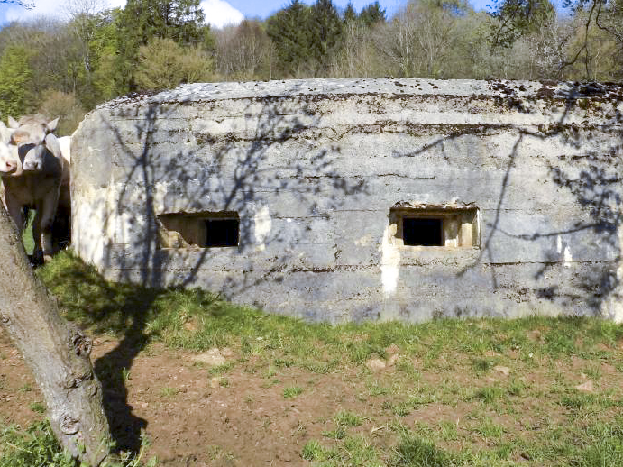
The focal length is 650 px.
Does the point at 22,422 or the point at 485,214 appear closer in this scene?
the point at 22,422

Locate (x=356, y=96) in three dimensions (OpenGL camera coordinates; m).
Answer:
(0.47, 1.42, -6.69)

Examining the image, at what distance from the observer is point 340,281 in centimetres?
666

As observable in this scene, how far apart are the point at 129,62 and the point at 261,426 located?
2894 cm

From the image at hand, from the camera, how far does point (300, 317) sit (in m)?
6.69

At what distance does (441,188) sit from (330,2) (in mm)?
36126

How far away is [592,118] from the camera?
6.67 metres

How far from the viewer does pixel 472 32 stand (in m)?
28.8

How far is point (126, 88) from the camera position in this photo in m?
31.4

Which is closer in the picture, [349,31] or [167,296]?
[167,296]

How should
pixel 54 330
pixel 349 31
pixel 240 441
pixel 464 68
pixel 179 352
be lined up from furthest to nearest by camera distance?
pixel 349 31, pixel 464 68, pixel 179 352, pixel 240 441, pixel 54 330

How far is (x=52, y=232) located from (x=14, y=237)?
471 centimetres

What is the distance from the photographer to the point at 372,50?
31220 millimetres

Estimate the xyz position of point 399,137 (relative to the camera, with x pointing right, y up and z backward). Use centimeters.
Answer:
(92, 99, -662)

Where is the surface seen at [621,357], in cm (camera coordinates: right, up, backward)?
(297, -119, -603)

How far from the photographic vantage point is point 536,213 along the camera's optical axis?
6593 millimetres

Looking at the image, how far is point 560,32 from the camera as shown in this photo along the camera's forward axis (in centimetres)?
2264

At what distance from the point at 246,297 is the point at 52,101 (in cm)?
2910

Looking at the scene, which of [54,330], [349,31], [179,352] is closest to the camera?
[54,330]

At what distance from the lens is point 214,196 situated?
689cm

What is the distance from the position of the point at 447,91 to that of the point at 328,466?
410 centimetres

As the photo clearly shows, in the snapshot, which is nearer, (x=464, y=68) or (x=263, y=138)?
(x=263, y=138)

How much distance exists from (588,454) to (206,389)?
293 cm
